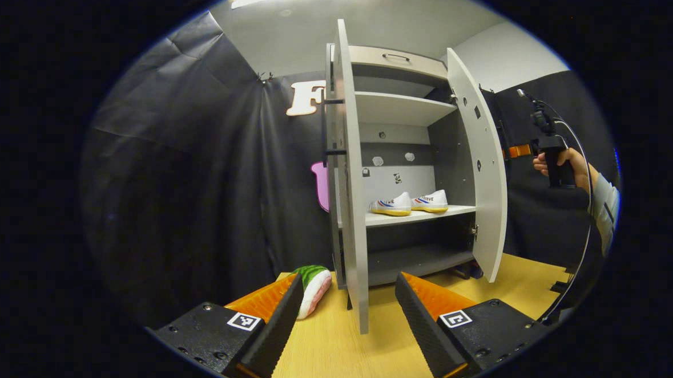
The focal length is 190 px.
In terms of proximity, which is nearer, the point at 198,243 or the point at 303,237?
the point at 198,243

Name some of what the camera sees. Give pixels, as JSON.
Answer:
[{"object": "table", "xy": [336, 341]}]

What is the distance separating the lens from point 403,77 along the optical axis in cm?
59.9

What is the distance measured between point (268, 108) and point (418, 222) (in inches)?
43.88

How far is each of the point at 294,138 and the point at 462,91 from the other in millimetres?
884

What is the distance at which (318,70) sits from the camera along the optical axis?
101.4cm

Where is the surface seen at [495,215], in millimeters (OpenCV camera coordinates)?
(508, 91, 411)

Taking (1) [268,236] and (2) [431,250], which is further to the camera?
(1) [268,236]

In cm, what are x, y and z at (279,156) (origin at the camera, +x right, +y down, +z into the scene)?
(-31.9, -20.9, 97.7)

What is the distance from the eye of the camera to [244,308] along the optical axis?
0.250 feet

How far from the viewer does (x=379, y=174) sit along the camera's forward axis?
786 mm

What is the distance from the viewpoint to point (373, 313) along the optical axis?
0.424 metres

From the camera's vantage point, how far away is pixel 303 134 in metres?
0.992

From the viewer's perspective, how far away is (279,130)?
3.213 ft

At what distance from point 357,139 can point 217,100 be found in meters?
0.713

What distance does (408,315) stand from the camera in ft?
0.292

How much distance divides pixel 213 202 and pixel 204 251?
8.43 inches

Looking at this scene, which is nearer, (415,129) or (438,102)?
(438,102)
